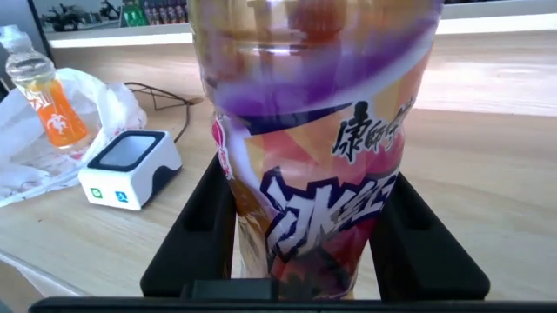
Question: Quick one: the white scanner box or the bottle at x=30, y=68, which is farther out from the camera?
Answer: The bottle.

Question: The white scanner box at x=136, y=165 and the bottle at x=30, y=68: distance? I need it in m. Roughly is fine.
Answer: About 0.31m.

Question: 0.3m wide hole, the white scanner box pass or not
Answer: Yes.

